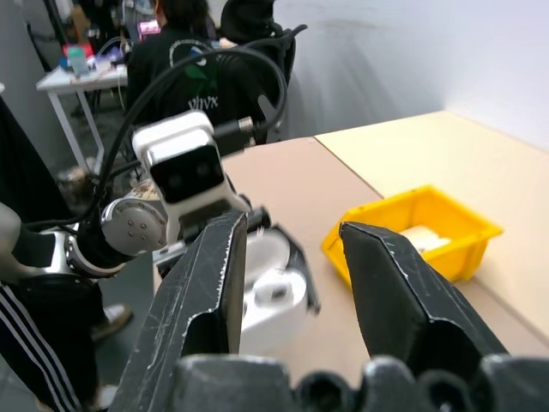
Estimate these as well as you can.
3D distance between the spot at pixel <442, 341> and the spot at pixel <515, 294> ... 414 mm
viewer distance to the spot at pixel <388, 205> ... 427 mm
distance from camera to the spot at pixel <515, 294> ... 382 mm
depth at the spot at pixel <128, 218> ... 289 mm
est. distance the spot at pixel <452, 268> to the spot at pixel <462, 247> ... 29 mm
